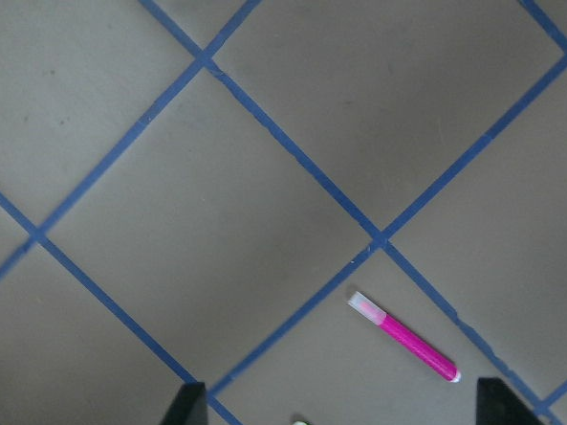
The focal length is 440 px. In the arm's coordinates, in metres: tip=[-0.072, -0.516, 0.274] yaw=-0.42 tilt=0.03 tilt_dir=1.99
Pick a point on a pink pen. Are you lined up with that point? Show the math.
Pink pen: pixel (394, 329)
Spot straight below the gripper: (326, 263)
Offset right in the picture ≈ 0.063 m
Offset up in the picture ≈ -0.064 m
Picture right, in the arm's axes = (cos(yaw), sin(yaw)) = (cos(-0.42), sin(-0.42)) = (0.913, -0.408)
Picture up, in the arm's axes = (-sin(yaw), cos(yaw)) = (0.408, 0.913)
Move = offset right * picture right + offset up * picture up = 0.063 * (0.913, -0.408) + (-0.064) * (0.408, 0.913) = (0.031, -0.084) m
New position = tip + move = (-0.072, -0.516) + (0.031, -0.084) = (-0.041, -0.600) m
Distance to move = sqrt(0.031^2 + (-0.084)^2) = 0.090 m
Lined up (within 0.02 m)? 0.090 >= 0.02, so no
